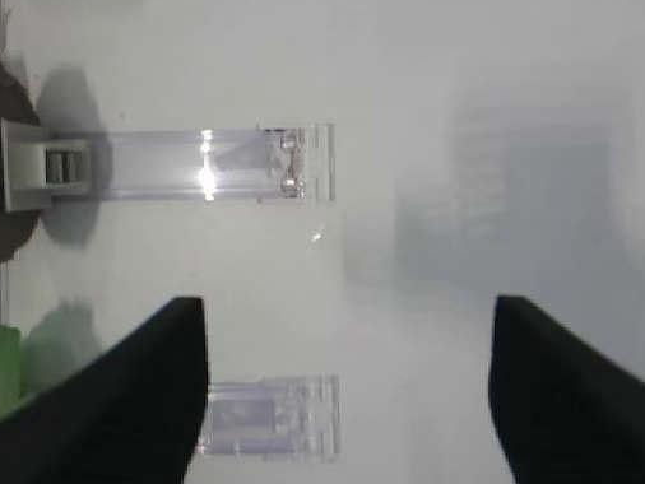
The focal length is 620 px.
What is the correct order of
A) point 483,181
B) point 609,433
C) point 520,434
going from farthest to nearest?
point 483,181
point 520,434
point 609,433

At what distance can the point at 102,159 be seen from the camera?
0.315 meters

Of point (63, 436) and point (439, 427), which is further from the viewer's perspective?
point (439, 427)

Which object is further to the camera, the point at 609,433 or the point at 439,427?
the point at 439,427

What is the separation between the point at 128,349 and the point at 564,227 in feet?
0.834

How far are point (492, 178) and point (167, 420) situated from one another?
23.6 cm

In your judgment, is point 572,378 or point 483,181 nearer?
point 572,378

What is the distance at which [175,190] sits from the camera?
31.4 cm

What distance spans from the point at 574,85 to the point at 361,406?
190 mm

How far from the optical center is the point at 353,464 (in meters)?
0.319

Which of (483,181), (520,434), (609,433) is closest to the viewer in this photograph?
(609,433)

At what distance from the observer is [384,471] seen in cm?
31.8

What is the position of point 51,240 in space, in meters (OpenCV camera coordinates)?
(-0.135, -0.001, 0.320)

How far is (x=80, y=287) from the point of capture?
0.321 m

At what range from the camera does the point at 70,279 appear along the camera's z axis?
1.054 feet

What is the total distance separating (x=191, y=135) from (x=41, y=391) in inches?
5.88

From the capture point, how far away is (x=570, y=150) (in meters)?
0.299

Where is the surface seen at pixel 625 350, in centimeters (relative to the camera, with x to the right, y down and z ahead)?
(14.9, 5.4, 30.5)

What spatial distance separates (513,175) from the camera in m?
0.302

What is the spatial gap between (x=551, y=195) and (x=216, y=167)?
16.7 centimetres

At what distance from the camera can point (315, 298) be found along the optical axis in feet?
1.029

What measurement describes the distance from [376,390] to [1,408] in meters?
0.168

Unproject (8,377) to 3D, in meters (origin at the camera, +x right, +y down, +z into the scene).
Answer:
(-0.136, 0.059, 0.283)
